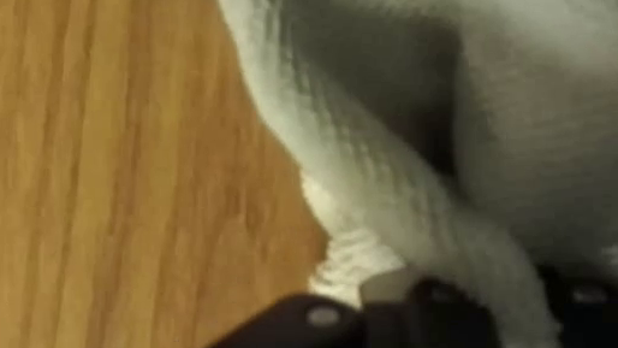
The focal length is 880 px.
farther object (the point at (218, 265) | the white cloth seen at (570, 116))	The point at (218, 265).
the point at (552, 40) → the white cloth seen at (570, 116) length	1 centimetre.
the point at (346, 164) distance from the point at (586, 317)	4 centimetres.
the point at (586, 317) distance to camera	12 centimetres.
distance the point at (248, 269) to the point at (614, 243)	7 centimetres.
lens-to-point at (614, 243) distance	14 centimetres.
the point at (552, 40) distance from viewpoint	13 centimetres.
